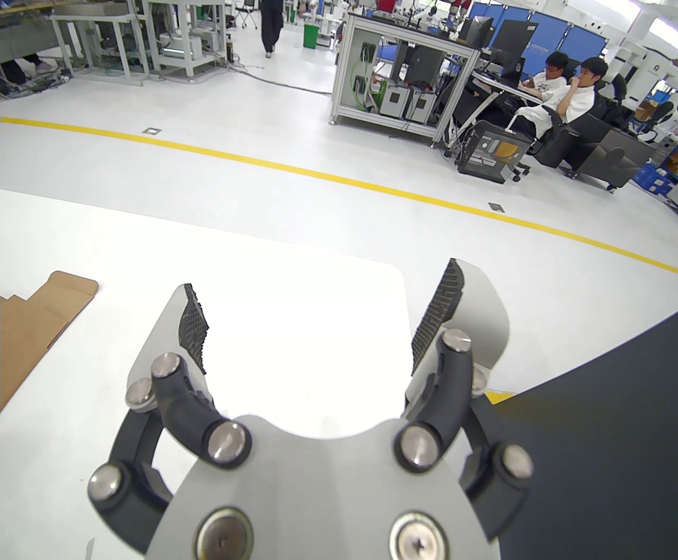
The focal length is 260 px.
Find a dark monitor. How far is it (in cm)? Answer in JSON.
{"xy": [514, 35], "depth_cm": 187.6}
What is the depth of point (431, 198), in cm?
195.6
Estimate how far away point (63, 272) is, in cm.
34.3
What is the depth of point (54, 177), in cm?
152.2
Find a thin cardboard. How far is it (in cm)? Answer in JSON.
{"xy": [43, 321], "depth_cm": 29.4}
